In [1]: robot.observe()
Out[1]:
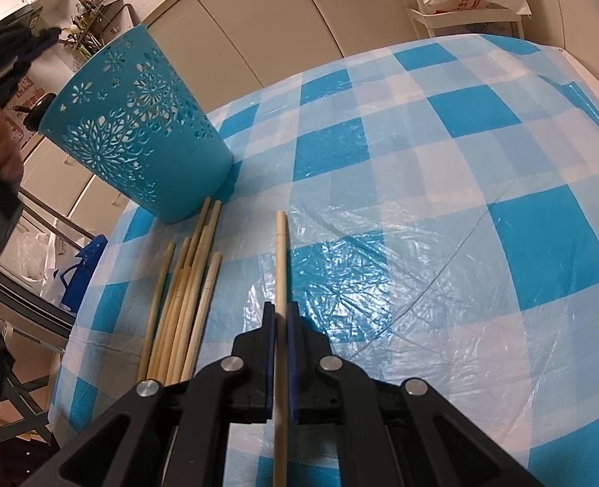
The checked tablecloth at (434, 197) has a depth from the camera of one hundred twenty-nine millimetres.
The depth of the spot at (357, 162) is one hundred seventy millimetres.
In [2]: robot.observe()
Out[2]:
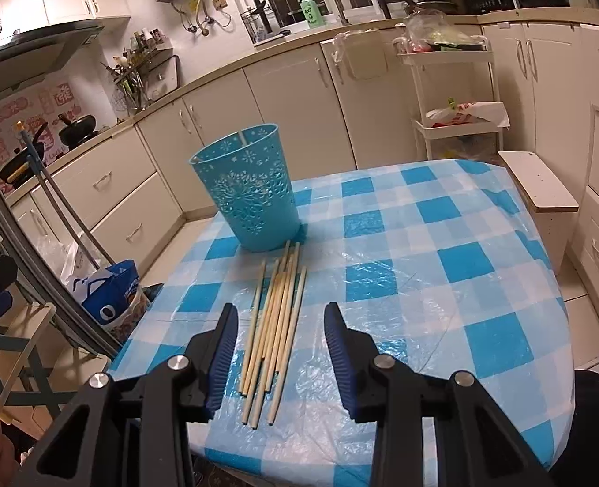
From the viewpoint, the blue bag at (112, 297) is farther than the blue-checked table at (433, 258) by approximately three hundred sixty-seven millimetres.
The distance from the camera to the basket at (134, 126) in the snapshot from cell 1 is one hundred fifty-four millimetres.
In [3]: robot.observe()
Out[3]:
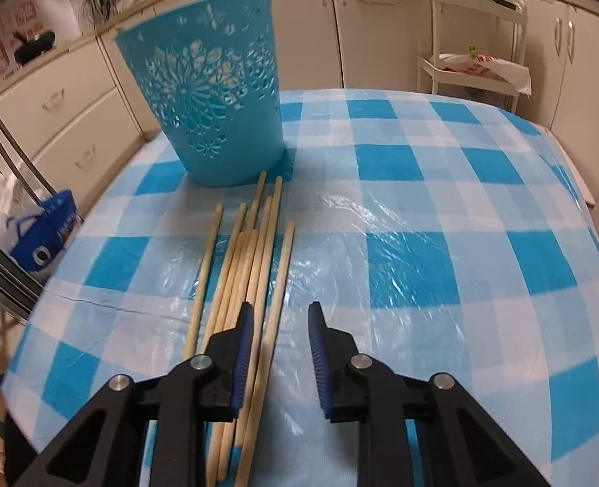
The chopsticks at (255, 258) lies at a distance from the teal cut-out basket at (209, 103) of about one hundred fourteen millimetres.
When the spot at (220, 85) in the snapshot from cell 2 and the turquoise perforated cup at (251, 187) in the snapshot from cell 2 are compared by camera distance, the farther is the spot at (220, 85) in the snapshot from cell 2.
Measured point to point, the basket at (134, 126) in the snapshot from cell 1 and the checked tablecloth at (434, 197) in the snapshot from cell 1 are one hundred ninety-nine millimetres apart.
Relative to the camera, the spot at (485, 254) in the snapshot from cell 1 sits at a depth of one hundred millimetres.
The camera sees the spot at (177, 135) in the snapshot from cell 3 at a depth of one hundred ninety-one millimetres.
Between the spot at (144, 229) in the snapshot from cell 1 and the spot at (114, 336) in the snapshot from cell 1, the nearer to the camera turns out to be the spot at (114, 336) in the snapshot from cell 1.
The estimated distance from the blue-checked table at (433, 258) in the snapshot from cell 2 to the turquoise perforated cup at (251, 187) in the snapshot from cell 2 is two hundred thirty-seven millimetres.
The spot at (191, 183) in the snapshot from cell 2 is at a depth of one thousand five hundred eleven millimetres.
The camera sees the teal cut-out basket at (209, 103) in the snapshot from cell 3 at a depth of one hundred sixty-six millimetres.
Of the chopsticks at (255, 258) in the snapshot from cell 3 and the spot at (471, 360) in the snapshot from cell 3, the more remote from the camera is the chopsticks at (255, 258) in the snapshot from cell 3.
